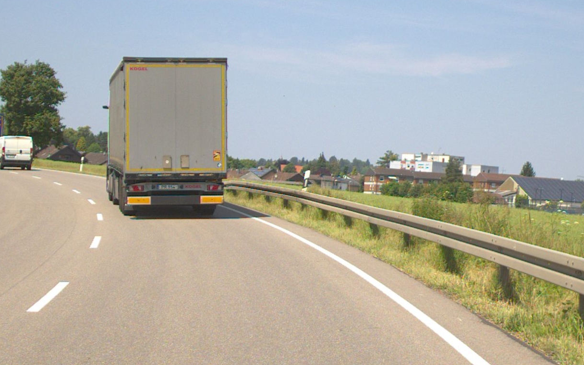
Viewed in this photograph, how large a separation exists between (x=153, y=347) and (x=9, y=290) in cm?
622

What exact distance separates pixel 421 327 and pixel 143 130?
82.6 feet

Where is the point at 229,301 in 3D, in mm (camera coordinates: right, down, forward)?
(-683, 1289, 17962)

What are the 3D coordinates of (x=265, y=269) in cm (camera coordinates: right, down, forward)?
(-37, 121, 2305)

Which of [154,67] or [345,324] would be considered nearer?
[345,324]

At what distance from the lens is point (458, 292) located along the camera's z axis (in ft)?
62.3

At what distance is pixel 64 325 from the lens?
1545 centimetres

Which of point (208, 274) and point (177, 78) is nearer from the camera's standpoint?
point (208, 274)

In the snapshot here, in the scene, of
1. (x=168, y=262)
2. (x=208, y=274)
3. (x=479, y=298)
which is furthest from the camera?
(x=168, y=262)

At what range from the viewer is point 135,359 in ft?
41.8

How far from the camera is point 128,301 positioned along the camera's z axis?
1810 cm

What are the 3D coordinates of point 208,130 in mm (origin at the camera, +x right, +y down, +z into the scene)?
(-2026, -1241, 39814)

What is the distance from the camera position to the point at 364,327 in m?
15.1

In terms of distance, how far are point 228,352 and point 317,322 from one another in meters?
2.53

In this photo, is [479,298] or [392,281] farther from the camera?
[392,281]

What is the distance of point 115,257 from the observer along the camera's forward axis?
2584 centimetres

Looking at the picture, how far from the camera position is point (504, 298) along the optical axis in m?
18.2

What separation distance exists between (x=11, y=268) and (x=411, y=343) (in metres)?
10.8

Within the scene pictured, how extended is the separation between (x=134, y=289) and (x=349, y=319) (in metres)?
4.34

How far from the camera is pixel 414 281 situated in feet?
68.1

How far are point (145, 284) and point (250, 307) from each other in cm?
333

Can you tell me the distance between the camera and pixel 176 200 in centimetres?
3996

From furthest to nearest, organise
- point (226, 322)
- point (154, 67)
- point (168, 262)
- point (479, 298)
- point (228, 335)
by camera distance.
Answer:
point (154, 67) → point (168, 262) → point (479, 298) → point (226, 322) → point (228, 335)
